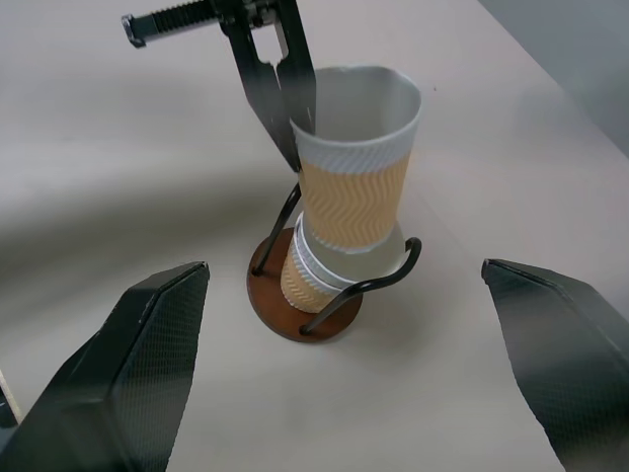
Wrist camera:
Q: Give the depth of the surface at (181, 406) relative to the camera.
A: 8.3 centimetres.
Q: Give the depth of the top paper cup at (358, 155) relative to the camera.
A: 18.2 centimetres.
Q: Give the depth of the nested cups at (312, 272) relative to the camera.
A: 26.0 centimetres.
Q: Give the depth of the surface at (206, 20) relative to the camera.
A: 17.7 centimetres.
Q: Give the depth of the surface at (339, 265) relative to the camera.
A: 24.4 centimetres.
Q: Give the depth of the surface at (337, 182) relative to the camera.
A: 19.7 centimetres.
